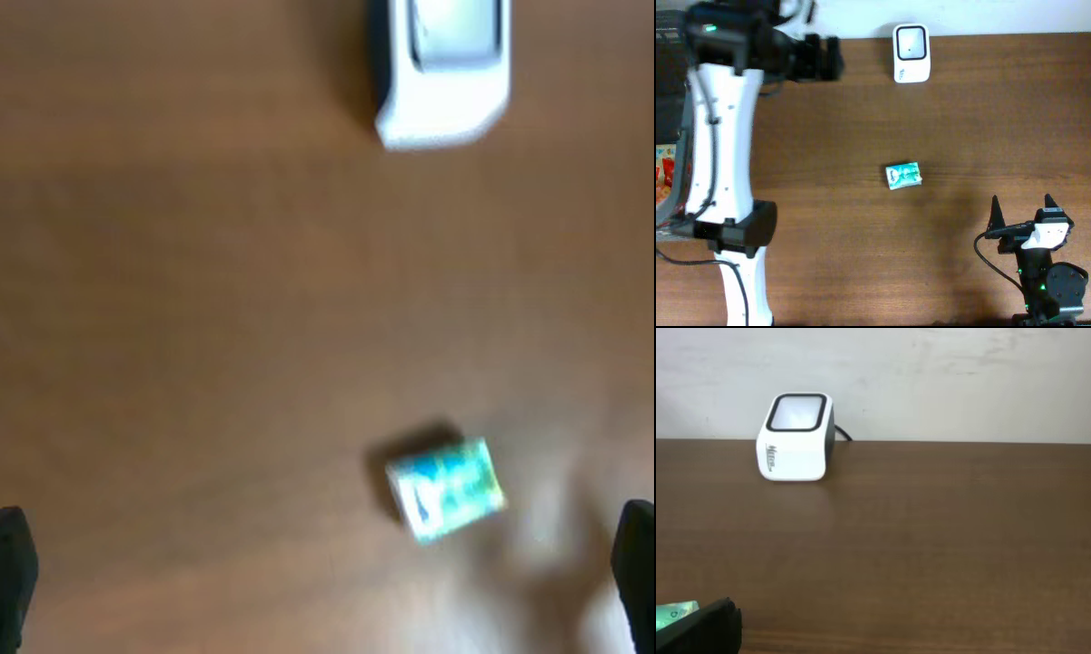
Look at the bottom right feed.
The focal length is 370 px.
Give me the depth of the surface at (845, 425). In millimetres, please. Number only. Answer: 623
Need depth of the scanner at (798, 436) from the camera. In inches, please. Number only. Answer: 19.4
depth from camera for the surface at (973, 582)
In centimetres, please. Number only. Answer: 33.3
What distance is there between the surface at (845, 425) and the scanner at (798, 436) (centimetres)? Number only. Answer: 14.6
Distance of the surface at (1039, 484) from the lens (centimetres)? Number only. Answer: 48.0
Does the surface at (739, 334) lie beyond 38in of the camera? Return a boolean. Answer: false
